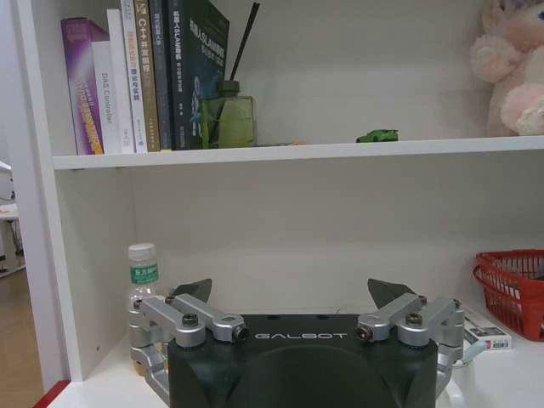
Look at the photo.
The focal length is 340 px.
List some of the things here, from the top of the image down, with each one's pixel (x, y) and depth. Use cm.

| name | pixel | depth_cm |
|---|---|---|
| book | [142, 13] | 48.6 |
| book | [128, 18] | 48.8 |
| book | [199, 32] | 54.8 |
| book | [79, 34] | 49.8 |
| book | [101, 50] | 50.0 |
| pink plush toy | [510, 55] | 55.2 |
| green glass diffuser bottle | [228, 120] | 56.8 |
| book | [125, 129] | 51.1 |
| book | [167, 130] | 50.8 |
| green toy car | [383, 135] | 53.7 |
| clear plastic bottle | [144, 271] | 51.6 |
| red plastic basket | [512, 293] | 58.5 |
| white box | [477, 328] | 58.2 |

